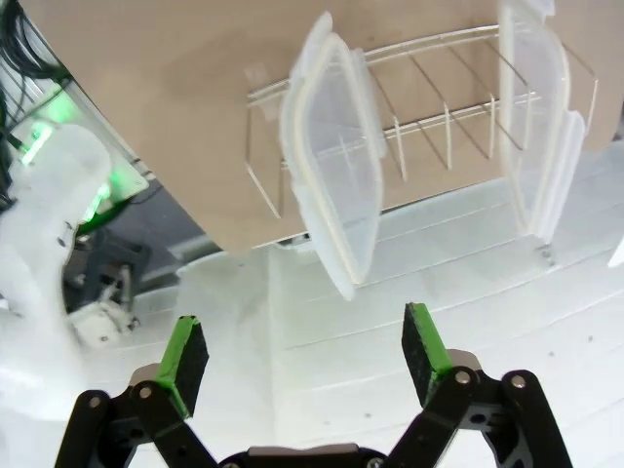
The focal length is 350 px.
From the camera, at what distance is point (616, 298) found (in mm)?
1026

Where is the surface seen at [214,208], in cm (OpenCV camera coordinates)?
(-12.3, -3.8, 42.2)

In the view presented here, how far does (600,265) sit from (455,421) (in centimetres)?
155.2

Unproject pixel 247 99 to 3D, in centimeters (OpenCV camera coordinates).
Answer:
(-6.4, -13.2, 31.5)

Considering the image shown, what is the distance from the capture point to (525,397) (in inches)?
3.18

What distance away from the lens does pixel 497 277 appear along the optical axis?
130.7 cm

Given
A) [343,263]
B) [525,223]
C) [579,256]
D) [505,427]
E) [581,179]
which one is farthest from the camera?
[581,179]

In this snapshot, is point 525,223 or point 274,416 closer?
point 525,223

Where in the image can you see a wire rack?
[429,108]

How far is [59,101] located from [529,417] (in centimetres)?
61.2

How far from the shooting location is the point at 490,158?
0.38 m

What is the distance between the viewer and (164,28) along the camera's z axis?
249 millimetres

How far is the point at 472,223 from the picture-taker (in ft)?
4.84

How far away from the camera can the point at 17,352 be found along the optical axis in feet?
1.21

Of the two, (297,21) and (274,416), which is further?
(274,416)

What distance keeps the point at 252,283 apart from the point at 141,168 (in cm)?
127.2

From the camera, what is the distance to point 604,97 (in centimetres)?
30.5

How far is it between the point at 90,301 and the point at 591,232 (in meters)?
2.53
